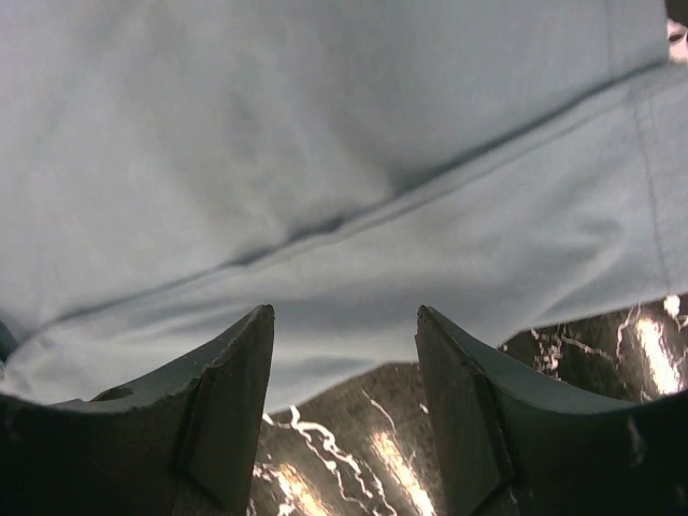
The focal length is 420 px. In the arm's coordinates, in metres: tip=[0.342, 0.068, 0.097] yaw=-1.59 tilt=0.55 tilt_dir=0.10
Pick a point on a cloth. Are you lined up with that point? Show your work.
Cloth: at (342, 163)
Where the gripper would land: (355, 250)
Gap right in the picture ≈ -0.007 m
Gap up in the picture ≈ 0.045 m
Picture right, in the arm's axes = (cos(yaw), sin(yaw)) = (cos(-1.59), sin(-1.59)) = (-0.019, -1.000)
Picture up, in the arm's axes = (-sin(yaw), cos(yaw)) = (1.000, -0.019)
Move = gap right × picture right + gap up × picture up = -0.007 × (-0.019, -1.000) + 0.045 × (1.000, -0.019) = (0.045, 0.006) m
New position = tip + move = (0.342, 0.068) + (0.045, 0.006) = (0.387, 0.074) m
Length of the move = √(0.045² + 0.006²) = 0.045 m
Lined up (within 0.02 m)? 0.045 ≥ 0.02, so no
